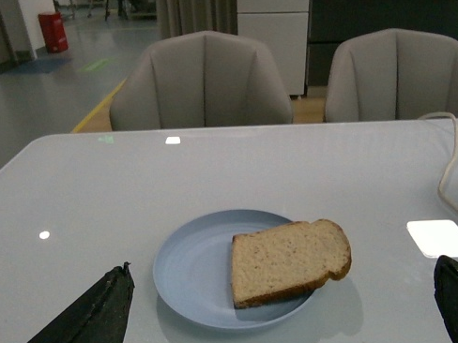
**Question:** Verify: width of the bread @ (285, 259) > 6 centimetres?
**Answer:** yes

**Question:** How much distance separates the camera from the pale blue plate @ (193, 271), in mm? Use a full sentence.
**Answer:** The pale blue plate @ (193, 271) lies at roughly 450 millimetres from the camera.

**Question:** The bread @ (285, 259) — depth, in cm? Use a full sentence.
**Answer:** The bread @ (285, 259) is at a depth of 42.0 centimetres.

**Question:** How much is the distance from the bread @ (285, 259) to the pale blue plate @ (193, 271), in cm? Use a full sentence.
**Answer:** The segment joining the bread @ (285, 259) and the pale blue plate @ (193, 271) has a length of 11.3 centimetres.

